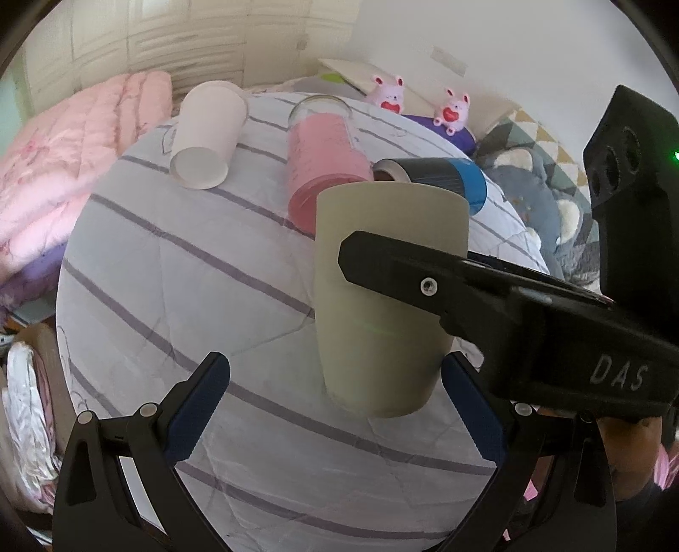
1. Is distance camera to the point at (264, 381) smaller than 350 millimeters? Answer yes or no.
yes
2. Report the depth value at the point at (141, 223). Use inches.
6.6 inches
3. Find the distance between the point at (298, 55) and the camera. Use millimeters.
1362 millimeters
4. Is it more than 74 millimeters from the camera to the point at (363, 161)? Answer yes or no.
yes
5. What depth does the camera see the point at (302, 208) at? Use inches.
6.9 inches
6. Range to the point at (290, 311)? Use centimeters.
16.8 centimeters
